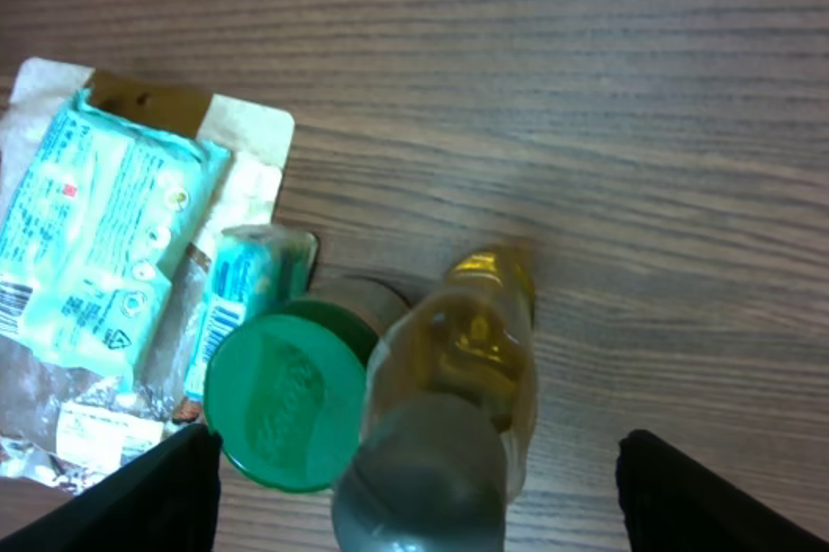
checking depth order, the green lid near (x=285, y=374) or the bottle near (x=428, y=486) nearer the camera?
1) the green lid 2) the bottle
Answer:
2) the bottle
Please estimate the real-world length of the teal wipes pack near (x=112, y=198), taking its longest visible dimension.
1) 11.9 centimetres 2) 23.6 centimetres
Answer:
1) 11.9 centimetres
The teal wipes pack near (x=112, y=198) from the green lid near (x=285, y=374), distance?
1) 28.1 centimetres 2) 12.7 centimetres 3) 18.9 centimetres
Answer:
2) 12.7 centimetres
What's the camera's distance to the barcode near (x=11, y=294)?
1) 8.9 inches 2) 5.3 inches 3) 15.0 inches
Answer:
1) 8.9 inches
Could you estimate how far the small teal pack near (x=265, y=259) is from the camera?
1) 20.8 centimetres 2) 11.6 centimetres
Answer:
1) 20.8 centimetres
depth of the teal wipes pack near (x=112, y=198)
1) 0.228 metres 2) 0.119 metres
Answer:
1) 0.228 metres
